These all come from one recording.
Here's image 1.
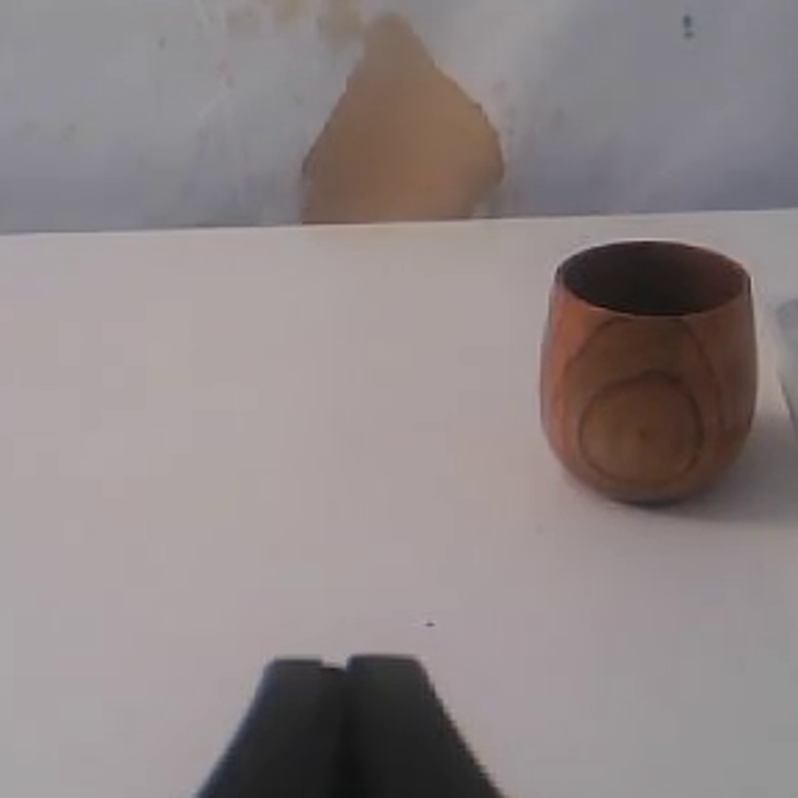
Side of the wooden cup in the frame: right.
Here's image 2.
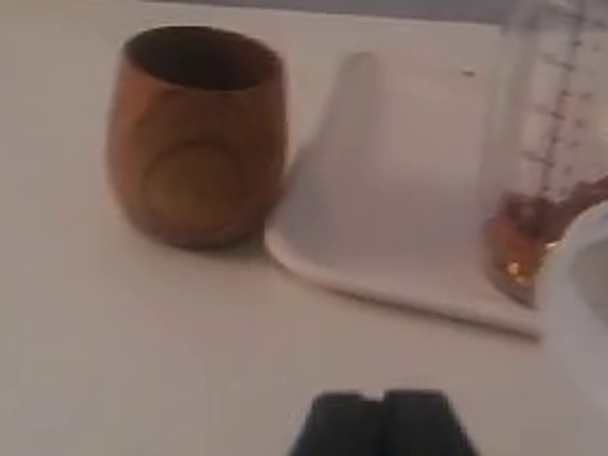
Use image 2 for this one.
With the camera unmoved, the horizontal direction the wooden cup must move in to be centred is right.
